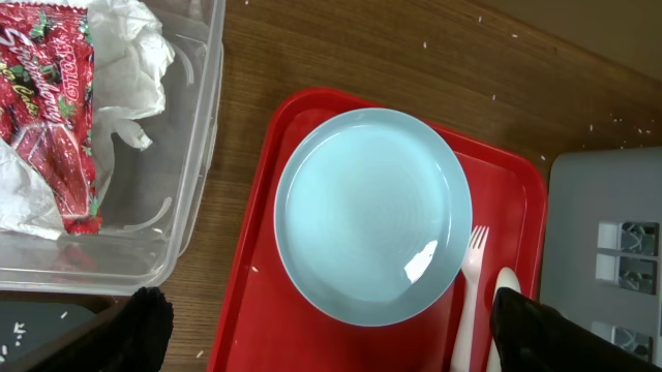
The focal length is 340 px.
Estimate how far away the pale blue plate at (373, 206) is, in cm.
29.1
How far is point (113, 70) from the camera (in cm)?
22.1
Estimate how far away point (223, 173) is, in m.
0.27
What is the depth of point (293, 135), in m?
0.29
